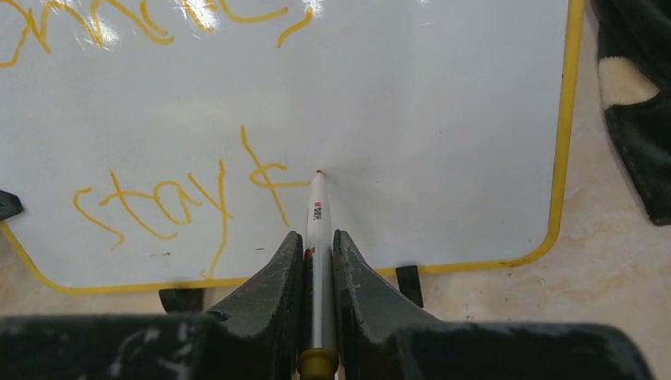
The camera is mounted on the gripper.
* **the point at x=556, y=292 depth (inches):** 10
* **camera depth of the point at x=412, y=187 (inches):** 8
* **the point at x=253, y=5 observed depth (inches):** 7
* **the point at x=541, y=215 distance from lens (inches):** 8
* **sensor-to-point at x=110, y=307 distance (inches):** 12
* **depth to the point at x=492, y=227 (inches):** 9
* **the point at x=474, y=257 distance to camera (inches):** 9
